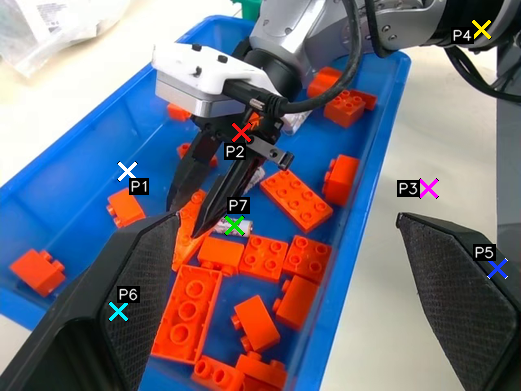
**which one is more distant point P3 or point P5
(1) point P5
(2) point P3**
(2)

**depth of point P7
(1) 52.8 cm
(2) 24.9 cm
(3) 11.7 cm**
(2)

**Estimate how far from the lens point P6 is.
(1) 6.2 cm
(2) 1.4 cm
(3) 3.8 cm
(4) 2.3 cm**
(1)

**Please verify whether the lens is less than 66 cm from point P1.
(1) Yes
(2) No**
(1)

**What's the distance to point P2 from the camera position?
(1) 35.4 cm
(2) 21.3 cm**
(2)

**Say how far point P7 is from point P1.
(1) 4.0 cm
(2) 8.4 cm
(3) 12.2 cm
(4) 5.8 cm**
(3)

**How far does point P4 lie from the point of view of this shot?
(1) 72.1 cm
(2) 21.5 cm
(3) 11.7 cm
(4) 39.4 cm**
(2)

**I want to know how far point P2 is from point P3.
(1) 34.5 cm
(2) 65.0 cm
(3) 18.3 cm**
(3)

